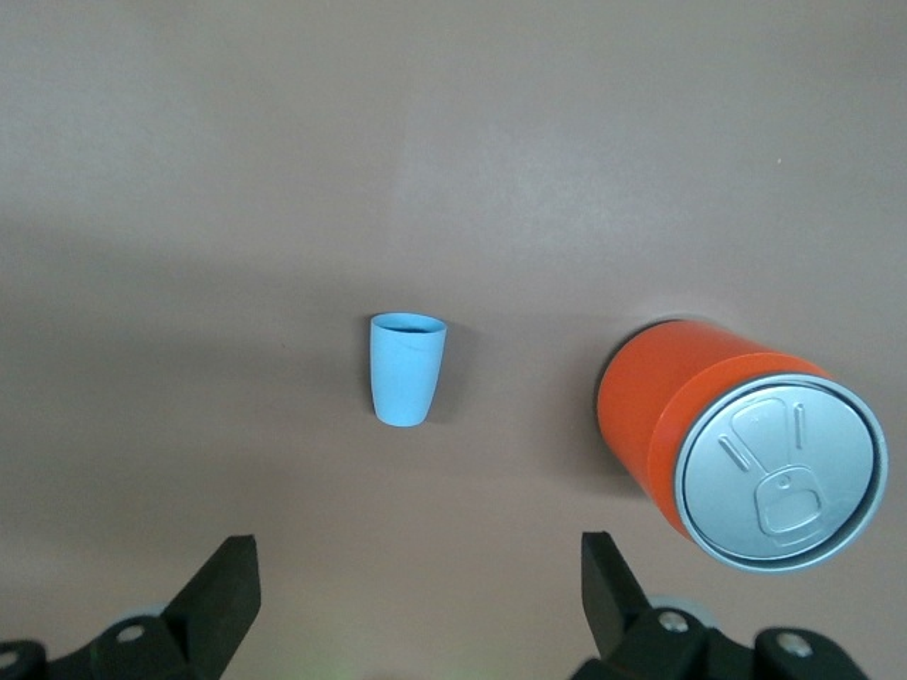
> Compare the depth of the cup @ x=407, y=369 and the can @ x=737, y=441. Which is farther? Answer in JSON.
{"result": "cup"}
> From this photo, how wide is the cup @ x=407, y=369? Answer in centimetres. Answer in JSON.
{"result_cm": 7.1}
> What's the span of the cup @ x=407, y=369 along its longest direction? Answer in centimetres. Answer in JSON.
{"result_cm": 12.2}
